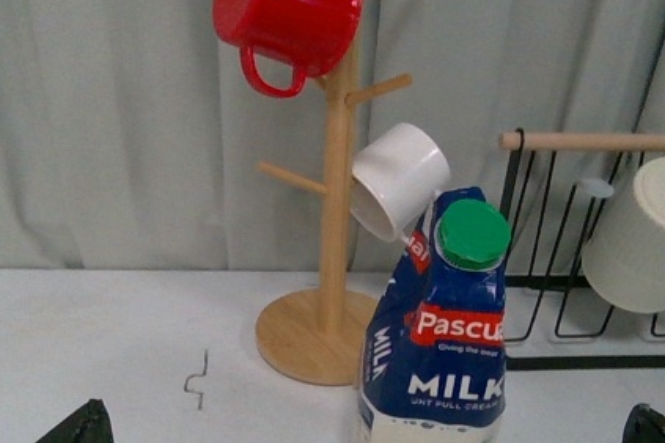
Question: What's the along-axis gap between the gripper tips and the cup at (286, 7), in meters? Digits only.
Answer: 0.31

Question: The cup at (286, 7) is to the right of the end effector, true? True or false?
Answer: False.

